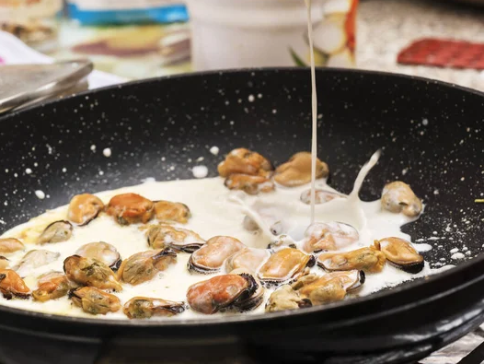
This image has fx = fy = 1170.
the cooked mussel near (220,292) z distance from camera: 0.580 m.
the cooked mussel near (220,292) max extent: 0.035 m.
